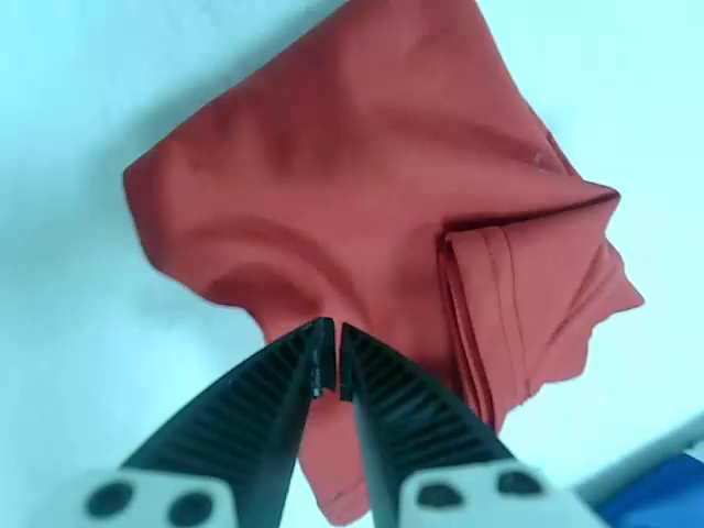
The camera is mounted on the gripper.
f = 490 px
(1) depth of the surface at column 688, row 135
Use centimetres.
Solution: 20.0
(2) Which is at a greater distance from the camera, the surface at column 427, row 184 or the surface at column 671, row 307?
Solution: surface at column 671, row 307
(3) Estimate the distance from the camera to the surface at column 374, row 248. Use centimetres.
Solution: 18.9
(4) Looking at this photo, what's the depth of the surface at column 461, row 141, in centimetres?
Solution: 18.1
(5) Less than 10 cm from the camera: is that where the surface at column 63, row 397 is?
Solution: No.
